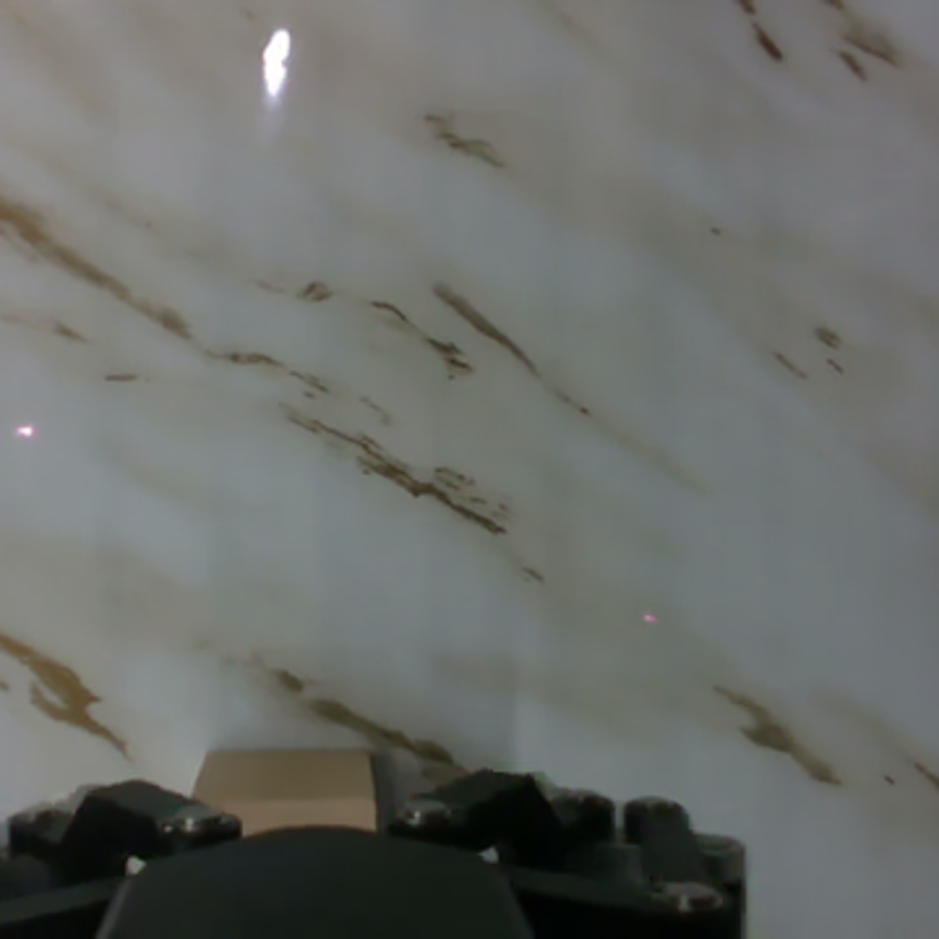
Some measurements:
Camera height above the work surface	0.421 m.
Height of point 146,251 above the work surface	0.000 m.
